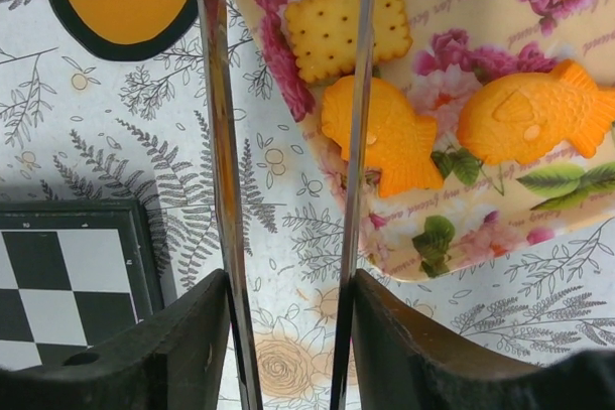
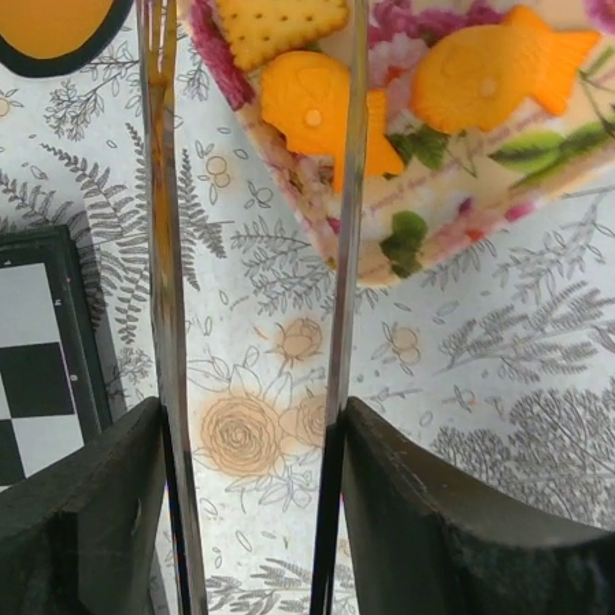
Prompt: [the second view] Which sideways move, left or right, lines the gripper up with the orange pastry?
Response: Right.

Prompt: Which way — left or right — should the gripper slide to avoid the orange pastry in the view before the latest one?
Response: Left.

